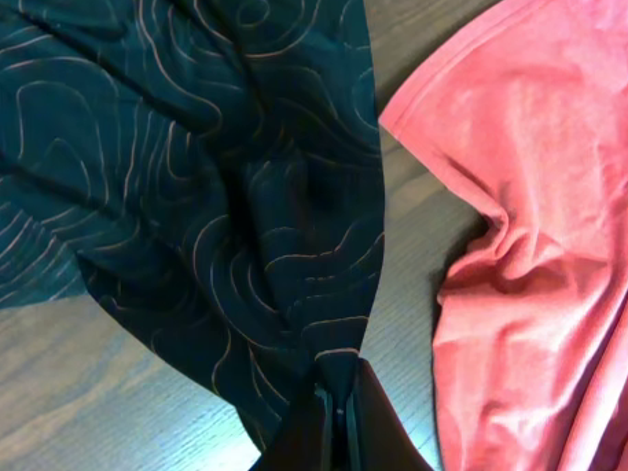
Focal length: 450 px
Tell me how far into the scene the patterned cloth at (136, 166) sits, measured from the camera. 30.1 centimetres
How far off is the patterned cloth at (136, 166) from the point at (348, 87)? 15.3 centimetres
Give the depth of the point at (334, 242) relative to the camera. 30.4 centimetres
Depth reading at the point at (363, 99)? 31.2 centimetres
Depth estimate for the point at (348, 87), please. 31.0 centimetres
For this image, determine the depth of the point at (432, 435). 32.3 centimetres
